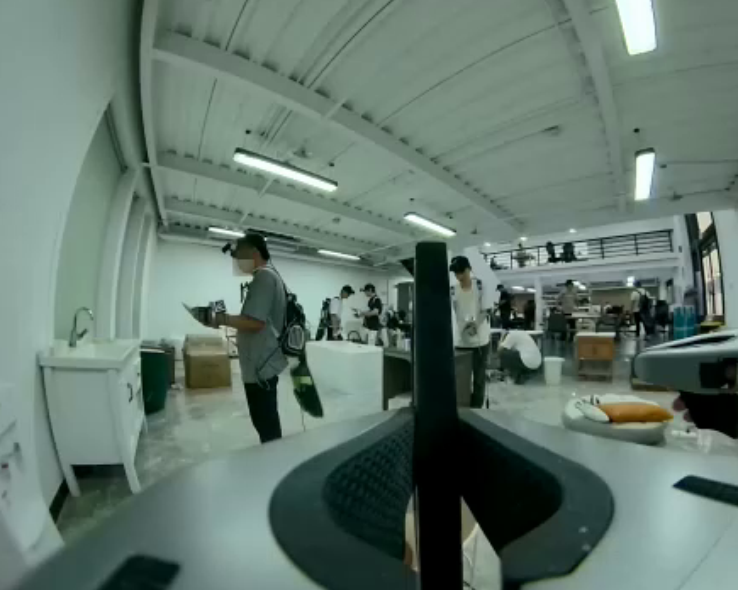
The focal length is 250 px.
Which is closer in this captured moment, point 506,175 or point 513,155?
point 513,155

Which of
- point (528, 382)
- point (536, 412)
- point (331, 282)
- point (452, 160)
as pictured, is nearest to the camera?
point (536, 412)

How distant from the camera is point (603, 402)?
1.560m

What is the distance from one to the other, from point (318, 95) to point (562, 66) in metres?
1.993

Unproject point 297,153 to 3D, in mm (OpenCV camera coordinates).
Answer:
(-723, -1327, 2285)

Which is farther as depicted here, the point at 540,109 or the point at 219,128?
the point at 219,128

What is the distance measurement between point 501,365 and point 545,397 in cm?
101.6

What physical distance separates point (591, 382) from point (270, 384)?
4.323 m

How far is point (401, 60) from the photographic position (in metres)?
1.482

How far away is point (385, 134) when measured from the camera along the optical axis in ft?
7.701

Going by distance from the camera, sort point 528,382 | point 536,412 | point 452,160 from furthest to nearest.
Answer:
point 528,382
point 452,160
point 536,412

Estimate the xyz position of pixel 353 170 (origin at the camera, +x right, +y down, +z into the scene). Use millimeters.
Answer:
(-247, -1631, 3208)

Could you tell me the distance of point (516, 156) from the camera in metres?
2.403

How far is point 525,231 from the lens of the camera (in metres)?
4.192

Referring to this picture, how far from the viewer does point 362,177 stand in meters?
3.376

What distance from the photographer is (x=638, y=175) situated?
5.137 feet

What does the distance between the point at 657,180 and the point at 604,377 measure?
129.02 inches

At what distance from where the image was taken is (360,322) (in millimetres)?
4548

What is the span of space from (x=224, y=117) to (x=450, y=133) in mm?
2311

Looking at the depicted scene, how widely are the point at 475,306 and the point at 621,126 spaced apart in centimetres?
241.6

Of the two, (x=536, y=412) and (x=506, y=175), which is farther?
(x=506, y=175)

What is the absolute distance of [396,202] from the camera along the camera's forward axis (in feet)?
13.518

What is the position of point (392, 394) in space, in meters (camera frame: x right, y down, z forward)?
(0.231, 1.087, 2.707)
